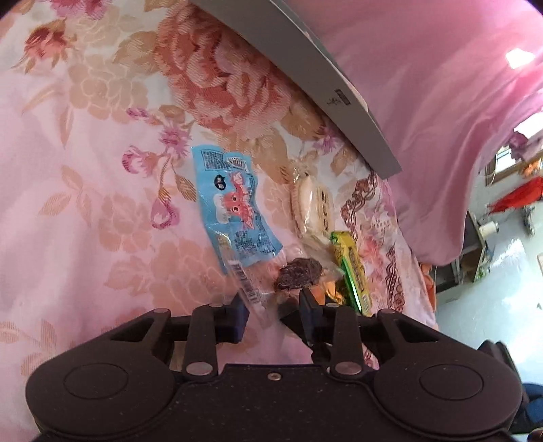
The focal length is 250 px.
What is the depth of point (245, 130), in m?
0.214
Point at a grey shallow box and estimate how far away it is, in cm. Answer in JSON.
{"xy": [266, 23], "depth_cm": 13.4}
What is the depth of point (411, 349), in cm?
6.3
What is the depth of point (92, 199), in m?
0.100
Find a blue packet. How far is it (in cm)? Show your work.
Pixel: (227, 183)
Endpoints: (210, 145), (253, 263)
Span in pixels = √((253 − 210)² + (263 − 145)²) = 126 px
Physical span ≈ 8.7 cm
Depth = focal length × physical span ÷ span in pixels = 250 × 8.7 ÷ 126 = 17.3 cm
